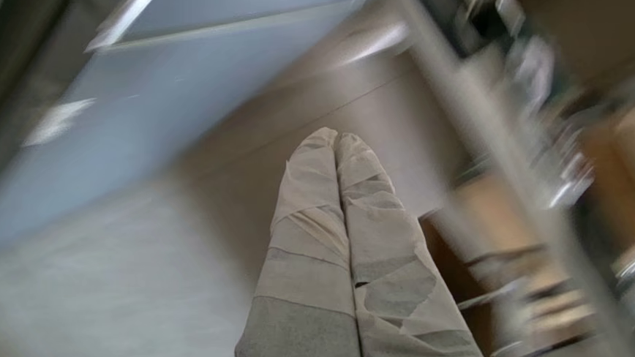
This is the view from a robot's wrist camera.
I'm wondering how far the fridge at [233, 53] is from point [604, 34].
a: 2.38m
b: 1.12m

a: 2.38m

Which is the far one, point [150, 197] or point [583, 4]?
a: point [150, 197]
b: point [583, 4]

b: point [583, 4]

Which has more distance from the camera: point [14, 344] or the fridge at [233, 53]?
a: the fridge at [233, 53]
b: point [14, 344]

b: point [14, 344]

